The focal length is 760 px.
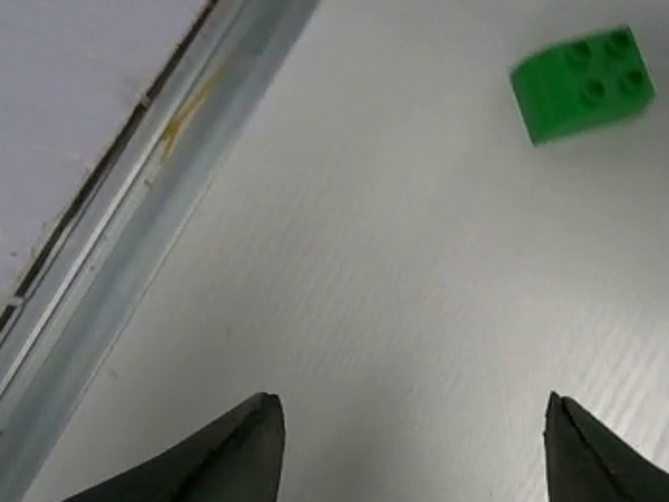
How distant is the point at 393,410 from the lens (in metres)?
0.28

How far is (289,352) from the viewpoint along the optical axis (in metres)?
0.29

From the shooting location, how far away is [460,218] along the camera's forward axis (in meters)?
0.30

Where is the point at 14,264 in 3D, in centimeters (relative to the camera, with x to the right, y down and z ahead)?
(-12.0, 0.6, 30.5)

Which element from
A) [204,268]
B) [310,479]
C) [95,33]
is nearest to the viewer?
[310,479]

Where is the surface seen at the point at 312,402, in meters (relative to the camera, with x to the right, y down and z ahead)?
(-0.008, 0.058, 0.286)

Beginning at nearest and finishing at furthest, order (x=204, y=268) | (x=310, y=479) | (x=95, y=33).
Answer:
1. (x=310, y=479)
2. (x=204, y=268)
3. (x=95, y=33)

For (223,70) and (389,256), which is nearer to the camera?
(389,256)

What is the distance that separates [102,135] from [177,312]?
0.249ft

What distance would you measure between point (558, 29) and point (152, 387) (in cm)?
21.7

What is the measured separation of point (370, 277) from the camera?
29.5 centimetres

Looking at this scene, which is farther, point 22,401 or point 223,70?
point 223,70

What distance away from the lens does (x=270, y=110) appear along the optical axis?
316 millimetres

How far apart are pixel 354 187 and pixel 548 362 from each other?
10.3 cm

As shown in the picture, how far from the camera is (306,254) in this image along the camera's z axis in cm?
30.0

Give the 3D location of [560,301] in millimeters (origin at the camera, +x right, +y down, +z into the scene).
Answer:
(88, 19, 285)

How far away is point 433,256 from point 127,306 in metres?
0.12

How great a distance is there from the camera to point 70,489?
0.945 ft

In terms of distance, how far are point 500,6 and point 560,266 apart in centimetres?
11.2

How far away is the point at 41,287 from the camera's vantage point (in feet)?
1.01

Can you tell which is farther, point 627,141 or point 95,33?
point 95,33

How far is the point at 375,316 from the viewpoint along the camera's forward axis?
0.29 metres

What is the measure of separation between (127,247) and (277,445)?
18.0 cm
